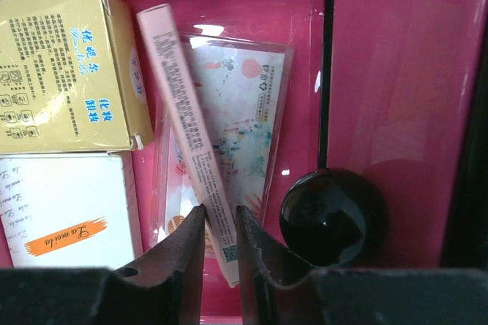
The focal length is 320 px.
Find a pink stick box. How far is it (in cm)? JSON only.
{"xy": [157, 25], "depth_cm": 12.4}
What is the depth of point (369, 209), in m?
0.088
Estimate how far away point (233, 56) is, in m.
0.148
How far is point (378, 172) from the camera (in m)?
0.093
